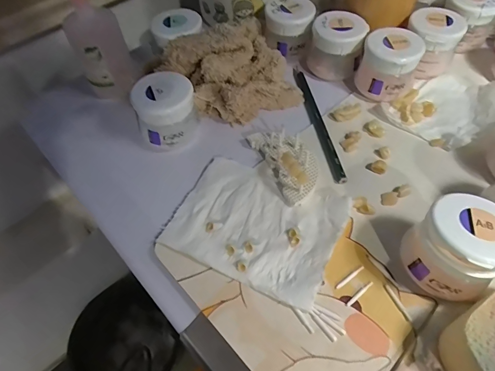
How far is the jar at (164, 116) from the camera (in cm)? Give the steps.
Endpoints: (164, 71), (164, 150)
Physical size ≈ 7.0 cm
Apparent size = 150 − 71 = 79 px
Focal length ≈ 340 px
Distance = focal length × physical size ÷ apparent size = 340 × 7.0 ÷ 79 = 30.1 cm
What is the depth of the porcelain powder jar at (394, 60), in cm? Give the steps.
Endpoints: (402, 28), (377, 101)
Physical size ≈ 7.1 cm
Apparent size = √((402 − 377)² + (101 − 28)²) = 77 px
Distance = focal length × physical size ÷ apparent size = 340 × 7.1 ÷ 77 = 31.4 cm
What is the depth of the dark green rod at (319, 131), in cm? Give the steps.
Endpoints: (296, 69), (342, 183)
Physical size ≈ 11.4 cm
Apparent size = √((342 − 296)² + (183 − 69)²) = 123 px
Distance = focal length × physical size ÷ apparent size = 340 × 11.4 ÷ 123 = 31.5 cm
